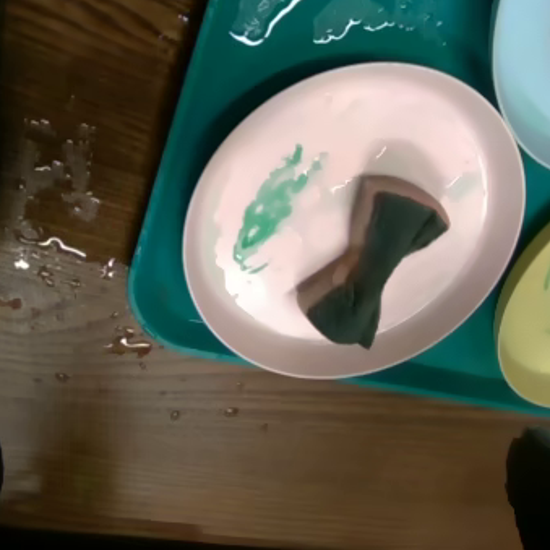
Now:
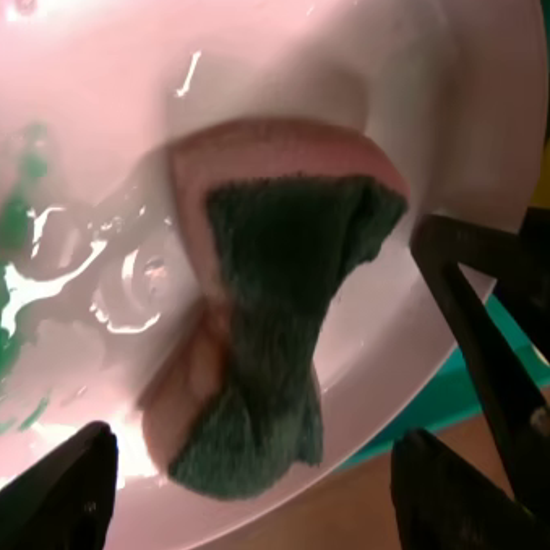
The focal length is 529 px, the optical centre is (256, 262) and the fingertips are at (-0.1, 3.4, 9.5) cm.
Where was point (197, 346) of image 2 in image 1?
[337, 266]
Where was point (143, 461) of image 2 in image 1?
[293, 313]
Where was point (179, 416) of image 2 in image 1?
[320, 291]
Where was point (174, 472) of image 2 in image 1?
[310, 314]
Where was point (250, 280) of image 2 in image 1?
[377, 235]
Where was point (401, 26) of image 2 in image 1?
[469, 162]
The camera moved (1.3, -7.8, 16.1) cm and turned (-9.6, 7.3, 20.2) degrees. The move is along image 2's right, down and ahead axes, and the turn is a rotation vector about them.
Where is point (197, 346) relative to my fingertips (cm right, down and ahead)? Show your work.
Match in image 1: (337, 266)
Lens distortion: small
Without the rotation = (337, 266) rotated by (9.6, -7.3, -20.2) degrees = (252, 162)
Parallax in y = 162 - 346 = -184 px
Pixels from centre = 162 - 262 = -100 px
Depth = (focal length * move down - pixels from centre * move ahead) / parallax = (529 * (-7.8) - (-100) * 16.1) / (-184) = (-4126.2 - (-1610)) / (-184) = -2516.2 / (-184) = 13.7 cm
Right of the camera = (x - centre x) * depth / focal length = (197 - 256) * 13.7 / 529 = -1.5 cm
Down from the camera = (y - centre y) * depth / focal length = (346 - 262) * 13.7 / 529 = 2.2 cm
From the fingertips = (right, down, depth) - fingertips = (-1.5, 2.2, 13.7) - (-0.1, 3.4, 9.5) = (-1.4, -1.2, 4.2) cm
If I closed now, would that point be between the fingertips? no
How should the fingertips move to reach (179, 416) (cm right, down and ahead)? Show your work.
Match in image 1: (320, 291)
Lens distortion: small
Without the rotation = (320, 291) rotated by (9.6, -7.3, -20.2) degrees = (244, 192)
Parallax in y = 192 - 416 = -224 px
Pixels from centre = 192 - 262 = -70 px
Depth = (focal length * move down - pixels from centre * move ahead) / parallax = (529 * (-7.8) - (-70) * 16.1) / (-224) = (-4126.2 - (-1127)) / (-224) = -2999.2 / (-224) = 13.4 cm
Right of the camera = (x - centre x) * depth / focal length = (179 - 256) * 13.4 / 529 = -2.0 cm
Down from the camera = (y - centre y) * depth / focal length = (416 - 262) * 13.4 / 529 = 3.9 cm
From the fingertips = (right, down, depth) - fingertips = (-2.0, 3.9, 13.4) - (-0.1, 3.4, 9.5) = (-1.9, 0.5, 3.9) cm
If I closed now, would that point be between the fingertips? no
